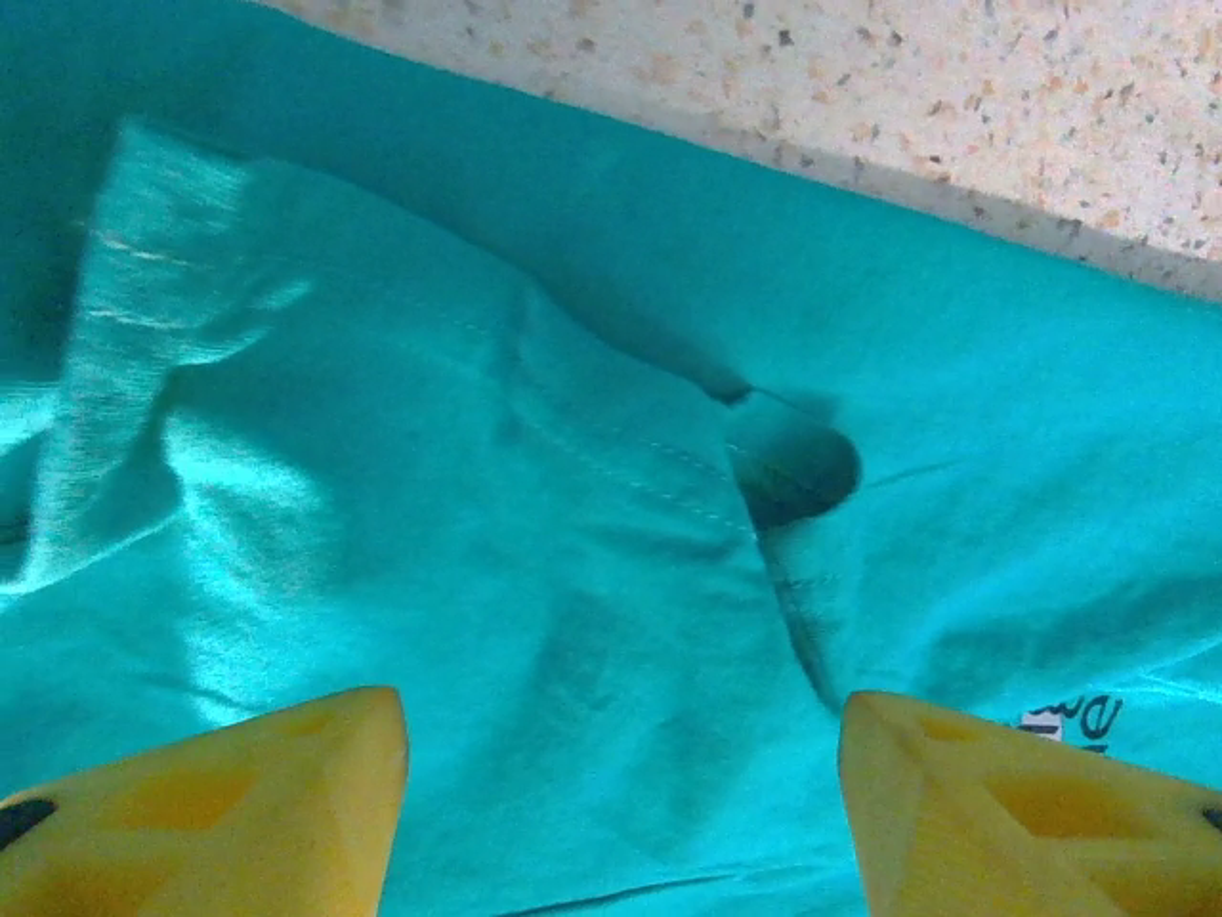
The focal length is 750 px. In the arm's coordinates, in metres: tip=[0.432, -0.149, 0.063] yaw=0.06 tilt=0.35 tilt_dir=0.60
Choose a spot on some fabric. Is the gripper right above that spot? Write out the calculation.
Fabric: at (617, 440)
Spot straight below the gripper: (540, 559)
Offset right in the image ≈ 0.013 m
Offset up in the image ≈ 0.024 m
Image right, in the arm's axes = (cos(yaw), sin(yaw)) = (cos(0.06), sin(0.06)) = (0.998, 0.060)
Image up, in the arm's axes = (-sin(yaw), cos(yaw)) = (-0.060, 0.998)
Move = offset right × image right + offset up × image up = 0.013 × (0.998, 0.060) + 0.024 × (-0.060, 0.998) = (0.012, 0.025) m
Target = tip + move = (0.432, -0.149) + (0.012, 0.025) = (0.444, -0.124) m
Distance to move = √(0.012² + 0.025²) = 0.028 m
Lined up (within 0.02 m)? 0.028 ≥ 0.02, so no
